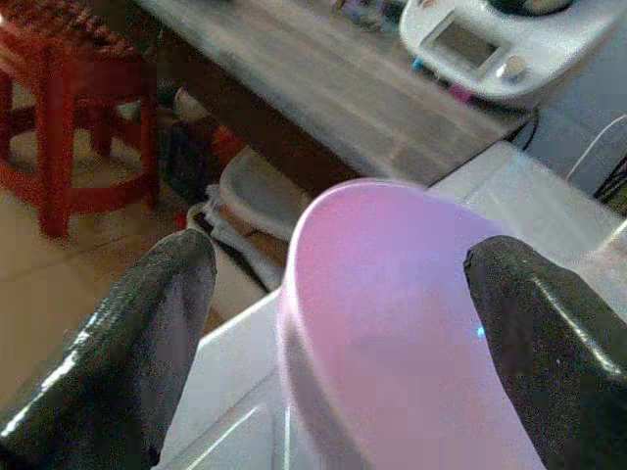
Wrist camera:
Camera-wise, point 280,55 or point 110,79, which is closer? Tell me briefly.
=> Looks like point 280,55.
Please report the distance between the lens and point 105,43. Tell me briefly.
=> About 86.4cm from the camera.
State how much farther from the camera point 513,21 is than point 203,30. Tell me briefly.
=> 20.3cm.
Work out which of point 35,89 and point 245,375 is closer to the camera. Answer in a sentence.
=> That would be point 245,375.
